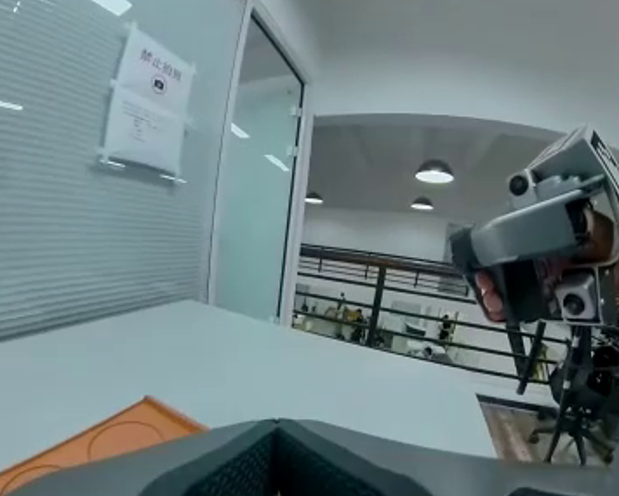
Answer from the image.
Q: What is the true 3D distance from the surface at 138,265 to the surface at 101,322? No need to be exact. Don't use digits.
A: Twenty-five centimetres
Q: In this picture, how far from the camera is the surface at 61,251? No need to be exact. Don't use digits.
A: Fifty-four centimetres
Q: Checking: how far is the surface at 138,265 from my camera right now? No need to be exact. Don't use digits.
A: Seventy-nine centimetres
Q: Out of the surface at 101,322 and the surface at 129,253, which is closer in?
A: The surface at 101,322
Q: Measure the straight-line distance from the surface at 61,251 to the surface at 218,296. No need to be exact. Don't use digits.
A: Eighty centimetres
